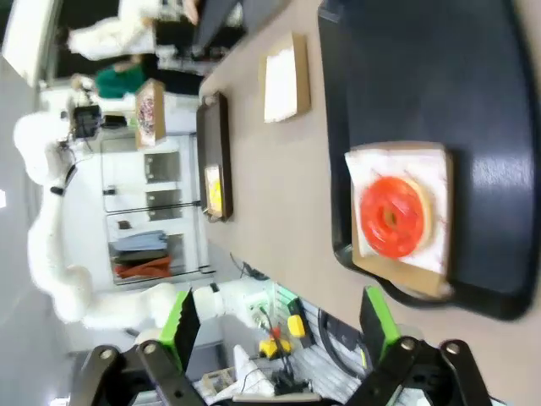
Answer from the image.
Figure out whether the spot at 228,303 or the spot at 375,259 is nearer the camera.
(A) the spot at 228,303 (B) the spot at 375,259
(B) the spot at 375,259
What's the camera's distance to the spot at 133,76?
(A) 241 centimetres (B) 57 centimetres (C) 117 centimetres
(A) 241 centimetres
depth of the spot at 161,185 relative to the spot at 261,10, how much more
(A) 154 centimetres (B) 230 centimetres (C) 343 centimetres
(C) 343 centimetres
How far apart, point to point, are the spot at 133,76 and the spot at 375,259?
(A) 1308 centimetres (B) 605 centimetres (C) 280 centimetres
(C) 280 centimetres
the depth at the spot at 335,106?
(A) 24 centimetres (B) 40 centimetres
(B) 40 centimetres
